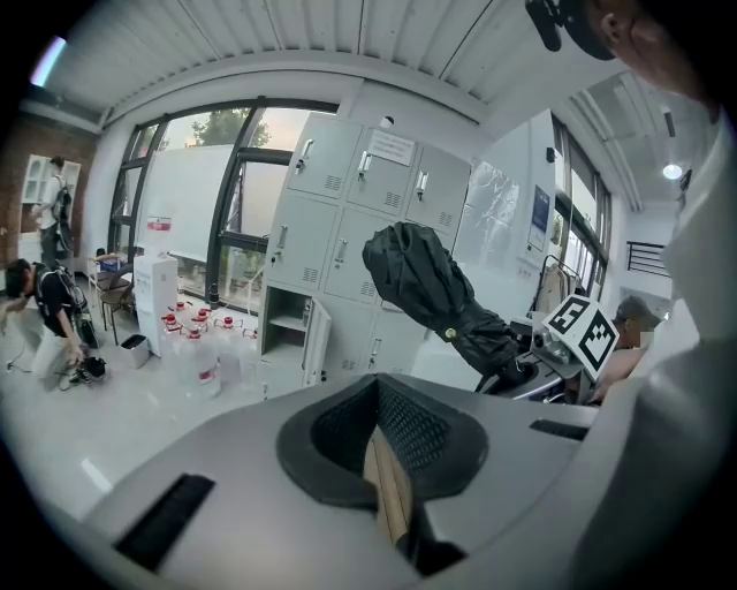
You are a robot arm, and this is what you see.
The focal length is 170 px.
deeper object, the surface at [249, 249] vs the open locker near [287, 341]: the surface at [249, 249]
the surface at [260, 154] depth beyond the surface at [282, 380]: 32 cm
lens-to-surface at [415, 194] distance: 81 cm
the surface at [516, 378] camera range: 18 cm
